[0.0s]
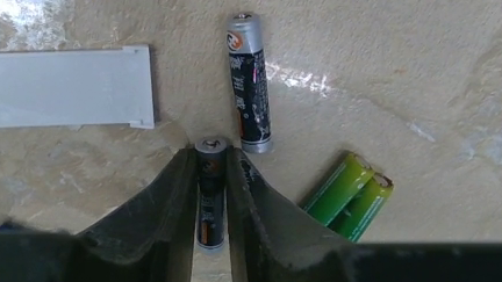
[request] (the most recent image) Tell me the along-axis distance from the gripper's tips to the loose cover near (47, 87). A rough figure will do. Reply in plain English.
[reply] Moving straight along its axis, the tool tip reaches the level of the loose cover near (47, 87) after 1 cm.
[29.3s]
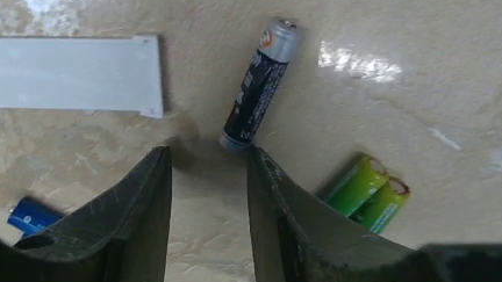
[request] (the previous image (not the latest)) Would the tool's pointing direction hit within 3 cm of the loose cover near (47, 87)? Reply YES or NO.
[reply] NO.
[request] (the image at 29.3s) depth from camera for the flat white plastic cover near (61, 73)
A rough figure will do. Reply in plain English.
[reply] The camera's distance to the flat white plastic cover near (61, 73) comes out to 14 cm.
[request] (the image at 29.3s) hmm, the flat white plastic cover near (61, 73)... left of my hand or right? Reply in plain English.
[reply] To center on the flat white plastic cover near (61, 73), the arm must translate left.
